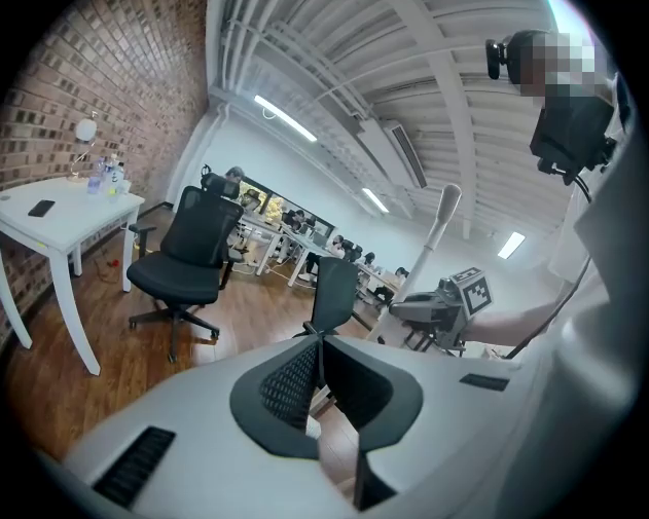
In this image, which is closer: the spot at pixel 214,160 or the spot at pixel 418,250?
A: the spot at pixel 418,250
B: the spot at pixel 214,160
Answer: B
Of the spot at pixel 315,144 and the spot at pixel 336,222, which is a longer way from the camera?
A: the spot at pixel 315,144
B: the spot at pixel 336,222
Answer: B
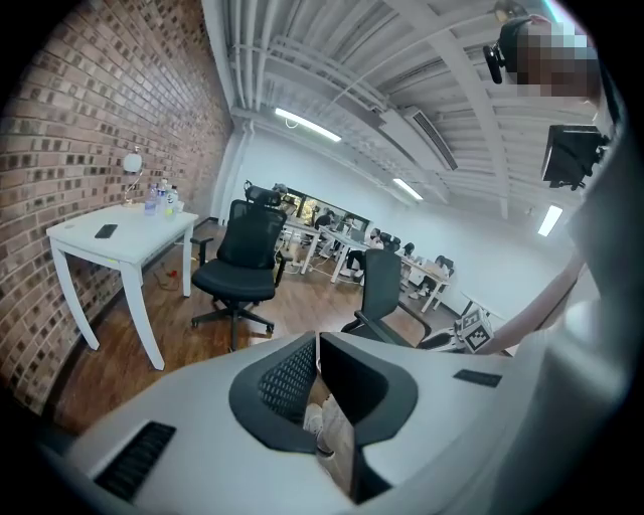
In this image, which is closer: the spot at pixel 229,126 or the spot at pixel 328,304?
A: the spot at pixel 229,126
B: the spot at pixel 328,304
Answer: B
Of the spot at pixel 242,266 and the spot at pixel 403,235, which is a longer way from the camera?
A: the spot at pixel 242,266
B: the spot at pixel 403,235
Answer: B
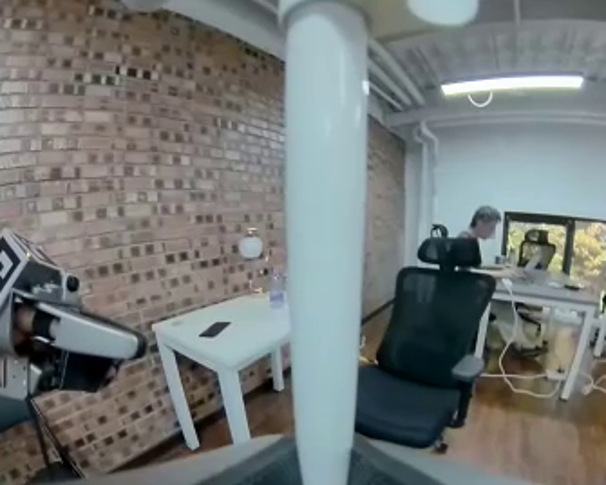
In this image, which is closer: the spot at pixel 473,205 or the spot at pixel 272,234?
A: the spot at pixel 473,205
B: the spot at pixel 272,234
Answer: B
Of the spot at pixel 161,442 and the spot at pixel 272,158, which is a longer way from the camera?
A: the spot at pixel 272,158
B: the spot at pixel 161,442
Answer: A
